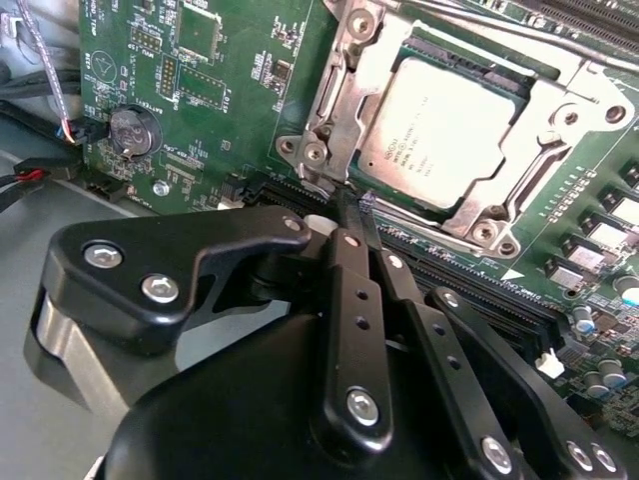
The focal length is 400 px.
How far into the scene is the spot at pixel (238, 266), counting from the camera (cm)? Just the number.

10.1

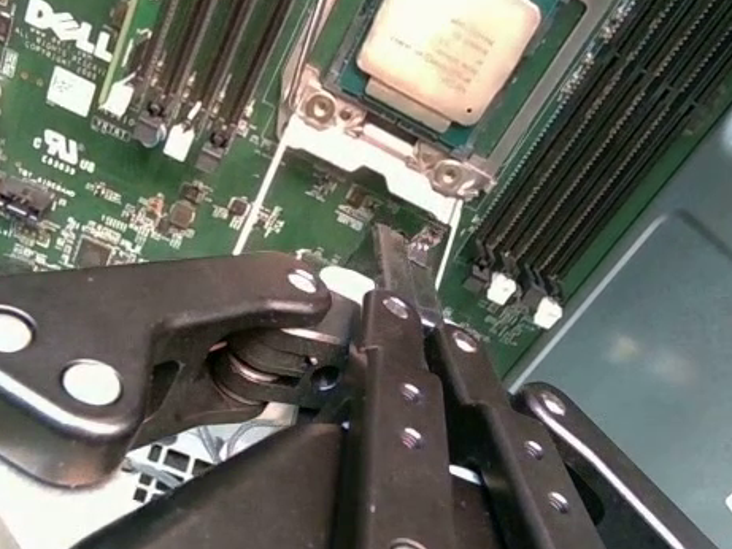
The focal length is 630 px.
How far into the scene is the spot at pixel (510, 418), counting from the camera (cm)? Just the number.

10.1

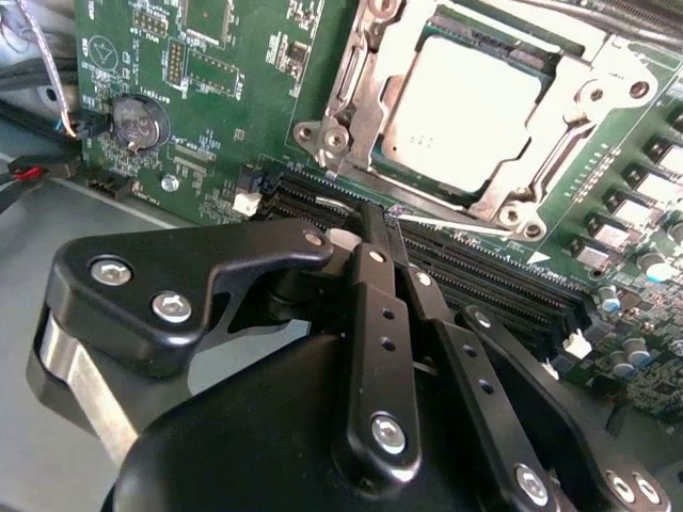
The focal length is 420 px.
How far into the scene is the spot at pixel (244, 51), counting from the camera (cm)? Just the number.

14.8

